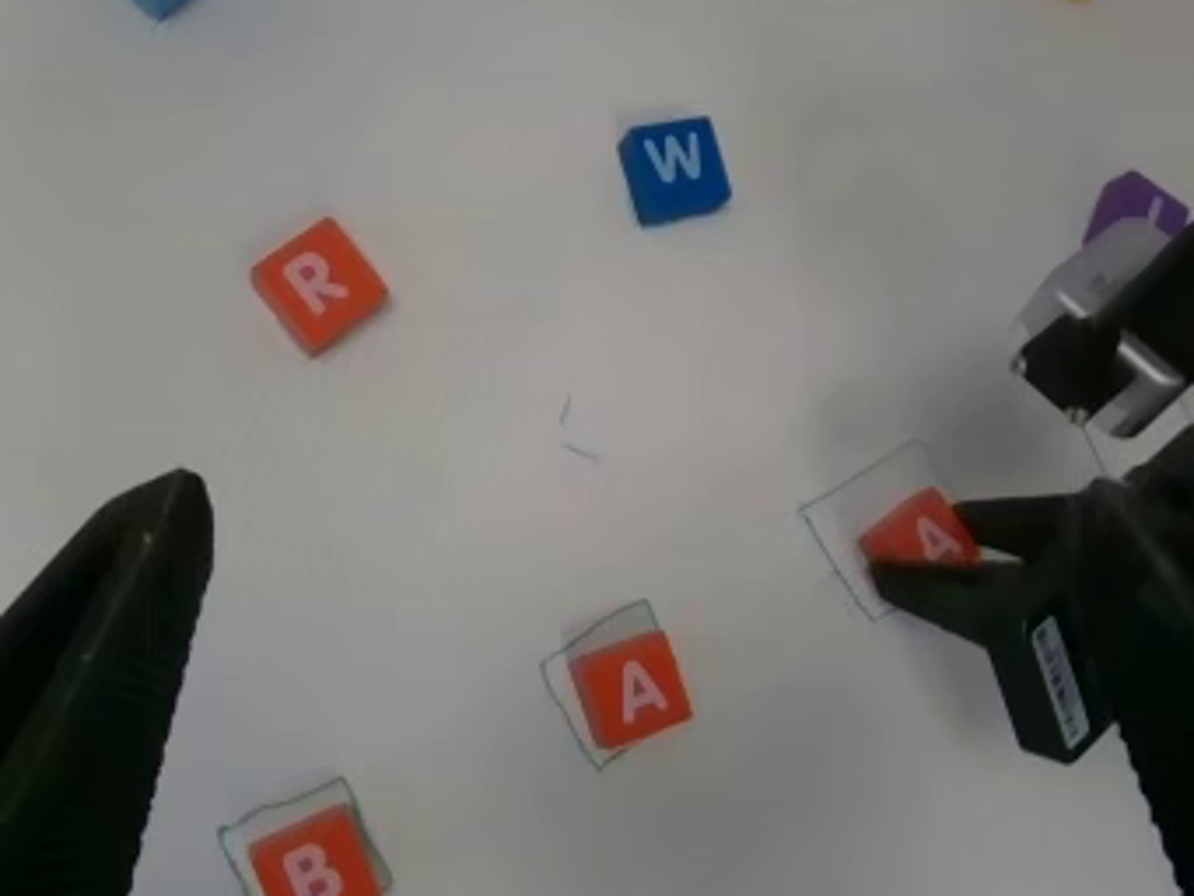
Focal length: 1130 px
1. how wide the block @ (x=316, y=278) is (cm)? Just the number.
3.1
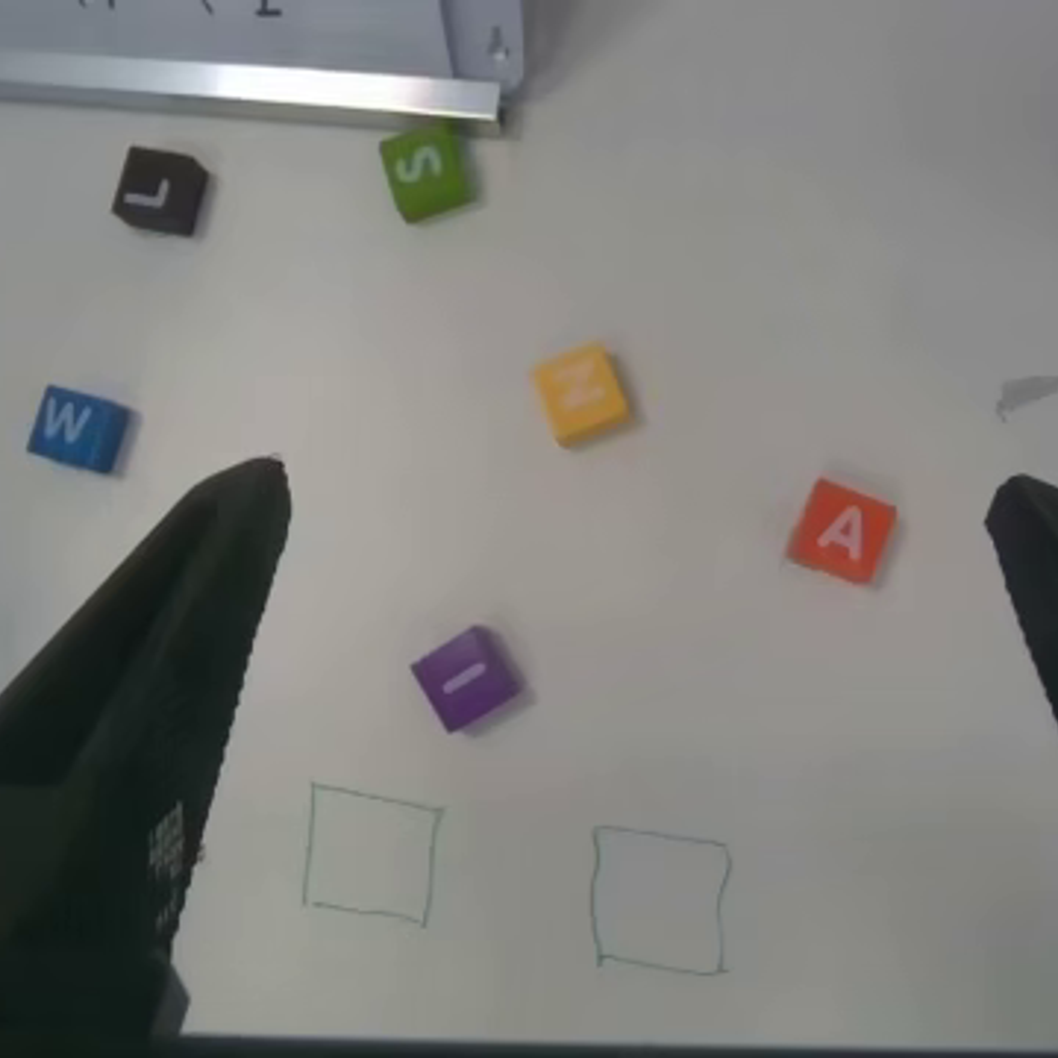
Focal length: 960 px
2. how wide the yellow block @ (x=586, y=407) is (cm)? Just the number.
2.9
